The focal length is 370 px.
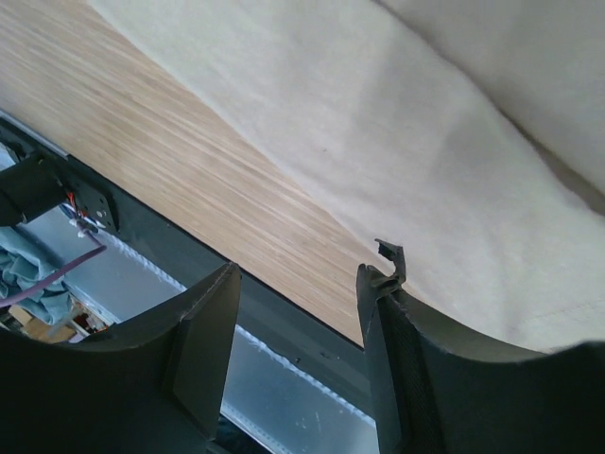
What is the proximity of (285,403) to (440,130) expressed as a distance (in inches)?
18.17

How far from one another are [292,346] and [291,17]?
1.030 feet

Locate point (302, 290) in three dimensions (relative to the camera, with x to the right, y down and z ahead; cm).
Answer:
(-0.1, 5.6, 32.4)

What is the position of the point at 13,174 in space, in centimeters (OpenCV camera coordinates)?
(-31.9, -5.7, 40.2)

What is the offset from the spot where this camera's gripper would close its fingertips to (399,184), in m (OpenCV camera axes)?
(0.055, -0.041, 0.054)

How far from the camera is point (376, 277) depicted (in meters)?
0.126

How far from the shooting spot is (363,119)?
19.1cm

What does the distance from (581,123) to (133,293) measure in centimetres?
60.9

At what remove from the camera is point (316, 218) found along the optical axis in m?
0.258

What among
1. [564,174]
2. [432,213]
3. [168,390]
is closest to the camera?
[168,390]

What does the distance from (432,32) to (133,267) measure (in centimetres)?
48.5

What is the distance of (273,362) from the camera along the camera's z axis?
447 mm

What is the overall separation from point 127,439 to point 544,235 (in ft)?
0.617

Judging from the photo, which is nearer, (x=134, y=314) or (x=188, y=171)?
(x=188, y=171)

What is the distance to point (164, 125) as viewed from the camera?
0.939 ft

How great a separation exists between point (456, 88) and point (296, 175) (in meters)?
0.112

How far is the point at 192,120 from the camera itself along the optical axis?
26.5cm

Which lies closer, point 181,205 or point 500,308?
point 500,308

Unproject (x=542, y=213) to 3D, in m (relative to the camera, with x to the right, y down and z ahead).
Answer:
(0.111, -0.006, 0.171)

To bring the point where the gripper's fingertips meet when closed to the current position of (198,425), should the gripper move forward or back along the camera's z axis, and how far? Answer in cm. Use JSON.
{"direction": "back", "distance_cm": 5.5}

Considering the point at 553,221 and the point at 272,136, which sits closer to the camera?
the point at 553,221

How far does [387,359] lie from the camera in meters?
0.099

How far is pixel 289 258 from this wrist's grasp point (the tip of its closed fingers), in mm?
156

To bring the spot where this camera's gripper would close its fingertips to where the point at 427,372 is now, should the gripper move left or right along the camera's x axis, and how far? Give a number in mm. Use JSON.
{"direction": "right", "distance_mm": 26}

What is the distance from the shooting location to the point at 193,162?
0.296 m

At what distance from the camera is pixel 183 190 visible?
33.0 centimetres

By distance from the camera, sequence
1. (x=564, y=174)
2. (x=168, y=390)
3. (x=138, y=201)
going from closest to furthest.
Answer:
1. (x=168, y=390)
2. (x=564, y=174)
3. (x=138, y=201)
